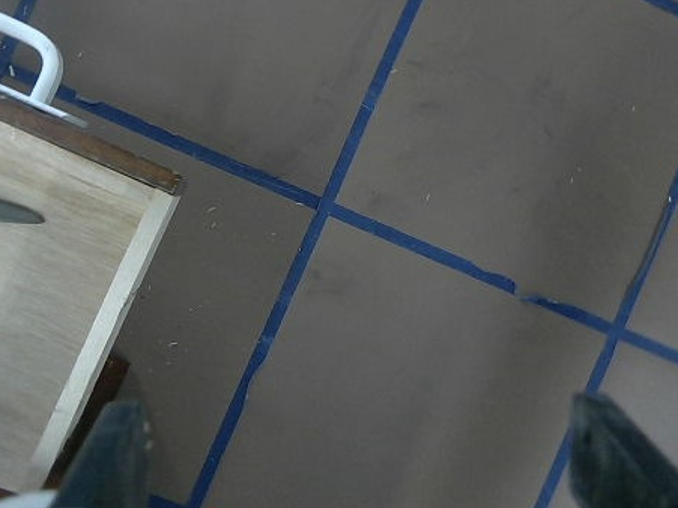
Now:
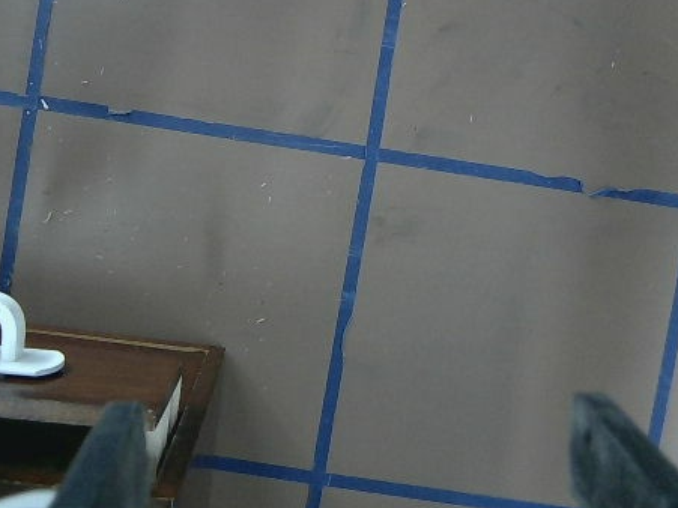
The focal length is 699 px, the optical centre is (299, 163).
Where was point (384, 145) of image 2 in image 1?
[339, 200]
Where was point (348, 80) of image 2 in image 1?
[320, 129]
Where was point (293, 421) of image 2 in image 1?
[179, 452]
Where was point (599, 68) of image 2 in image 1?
[558, 181]
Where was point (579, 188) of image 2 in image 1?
[512, 289]
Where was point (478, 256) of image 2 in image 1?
[401, 331]
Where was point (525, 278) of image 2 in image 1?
[440, 364]
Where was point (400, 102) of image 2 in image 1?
[365, 164]
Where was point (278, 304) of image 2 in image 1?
[195, 331]
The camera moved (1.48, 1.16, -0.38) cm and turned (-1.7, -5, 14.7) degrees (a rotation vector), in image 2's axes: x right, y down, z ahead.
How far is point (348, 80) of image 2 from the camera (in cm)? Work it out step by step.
In image 1: (320, 129)
Lens distortion: small
Corrected for the turn = (320, 129) rotated by (1.7, 5, -14.7) degrees = (369, 96)
Disparity in x = 369 − 348 = 21 px
Pixels from centre = 369 − 299 = 70 px
Depth = (focal length × move right − pixels from centre × move ahead) / disparity = (699 × 1.48 − 70 × (-0.38)) / 21 = (1034.52 − (-26.6)) / 21 = 1061.12 / 21 = 50.5 cm
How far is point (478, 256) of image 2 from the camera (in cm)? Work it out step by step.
In image 1: (401, 331)
Lens distortion: small
Corrected for the turn = (401, 331) rotated by (1.7, 5, -14.7) degrees = (500, 273)
Disparity in x = 500 − 478 = 22 px
Pixels from centre = 500 − 299 = 201 px
Depth = (focal length × move right − pixels from centre × move ahead) / disparity = (699 × 1.48 − 201 × (-0.38)) / 22 = (1034.52 − (-76.38)) / 22 = 1110.9 / 22 = 50.5 cm
